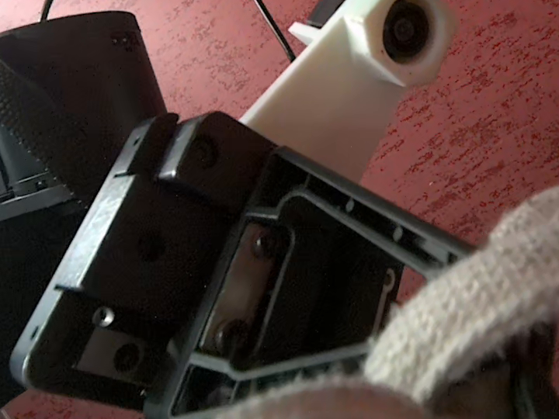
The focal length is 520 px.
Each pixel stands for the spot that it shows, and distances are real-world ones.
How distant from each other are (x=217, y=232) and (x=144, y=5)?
1.595 feet

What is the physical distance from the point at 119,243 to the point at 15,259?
4.39 inches

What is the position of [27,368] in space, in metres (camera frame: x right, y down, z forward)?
(-0.049, 0.029, 0.138)

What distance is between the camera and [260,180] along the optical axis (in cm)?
14.6

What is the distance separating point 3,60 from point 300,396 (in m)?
0.171

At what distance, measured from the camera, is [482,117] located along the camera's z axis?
50.7cm

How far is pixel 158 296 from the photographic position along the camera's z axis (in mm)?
144

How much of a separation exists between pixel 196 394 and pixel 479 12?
0.466 meters

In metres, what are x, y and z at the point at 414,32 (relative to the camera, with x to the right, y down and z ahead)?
(0.045, -0.056, 0.168)

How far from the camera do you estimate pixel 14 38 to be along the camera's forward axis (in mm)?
200

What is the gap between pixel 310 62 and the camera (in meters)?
0.168

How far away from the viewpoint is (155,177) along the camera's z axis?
144mm

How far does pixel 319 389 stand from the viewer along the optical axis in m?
0.071

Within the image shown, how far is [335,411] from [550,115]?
509 millimetres

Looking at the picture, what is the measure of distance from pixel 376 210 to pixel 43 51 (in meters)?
0.138

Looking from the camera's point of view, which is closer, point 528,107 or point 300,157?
point 300,157

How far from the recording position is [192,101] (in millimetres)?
582

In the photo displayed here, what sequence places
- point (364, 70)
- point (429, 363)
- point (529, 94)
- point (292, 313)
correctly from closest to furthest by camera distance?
point (429, 363), point (292, 313), point (364, 70), point (529, 94)

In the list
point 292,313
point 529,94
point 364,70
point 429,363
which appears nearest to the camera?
point 429,363

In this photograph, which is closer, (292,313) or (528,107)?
(292,313)

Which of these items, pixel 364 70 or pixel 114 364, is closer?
pixel 114 364

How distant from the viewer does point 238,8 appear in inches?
21.53

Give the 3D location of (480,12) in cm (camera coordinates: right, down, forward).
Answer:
(20.1, -18.6, 48.2)
